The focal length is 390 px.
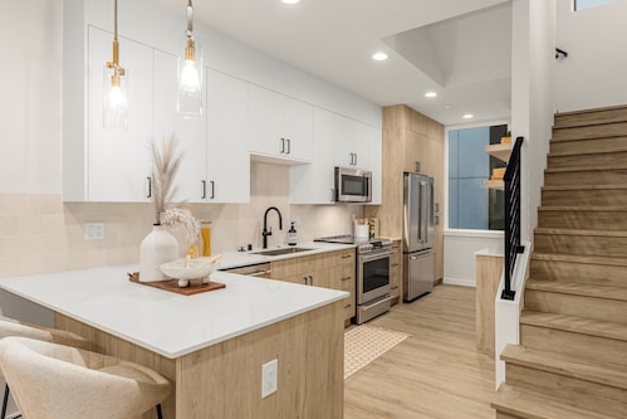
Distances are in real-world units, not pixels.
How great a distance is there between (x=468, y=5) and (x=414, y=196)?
2868 millimetres

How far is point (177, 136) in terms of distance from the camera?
2934mm

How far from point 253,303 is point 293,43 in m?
2.52

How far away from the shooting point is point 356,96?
4953 millimetres

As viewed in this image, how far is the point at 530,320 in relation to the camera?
2.45 m

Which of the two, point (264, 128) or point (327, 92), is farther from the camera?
point (327, 92)

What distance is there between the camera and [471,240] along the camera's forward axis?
6260 mm

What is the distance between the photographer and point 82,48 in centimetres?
247

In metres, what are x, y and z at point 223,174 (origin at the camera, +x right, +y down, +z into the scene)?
(-0.74, -0.29, 3.26)

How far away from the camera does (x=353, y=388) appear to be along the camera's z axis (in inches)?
112

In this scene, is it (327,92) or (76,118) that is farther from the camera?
(327,92)

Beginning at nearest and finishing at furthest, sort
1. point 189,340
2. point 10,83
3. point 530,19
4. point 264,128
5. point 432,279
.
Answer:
point 189,340 < point 10,83 < point 530,19 < point 264,128 < point 432,279

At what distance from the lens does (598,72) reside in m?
4.80

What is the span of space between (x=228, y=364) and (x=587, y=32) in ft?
19.5

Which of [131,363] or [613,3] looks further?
[613,3]

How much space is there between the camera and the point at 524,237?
294 centimetres

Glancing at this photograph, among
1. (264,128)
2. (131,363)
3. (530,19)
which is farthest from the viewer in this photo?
(264,128)

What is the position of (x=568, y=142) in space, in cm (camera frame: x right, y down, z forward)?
(260, -68, 384)

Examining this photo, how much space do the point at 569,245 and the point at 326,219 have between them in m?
2.77

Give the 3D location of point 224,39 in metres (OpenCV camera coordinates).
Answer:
(-0.73, -1.40, 3.27)

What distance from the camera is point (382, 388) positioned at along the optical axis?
2838 millimetres

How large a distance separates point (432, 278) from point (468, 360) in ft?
8.68

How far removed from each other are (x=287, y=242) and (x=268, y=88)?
5.43ft
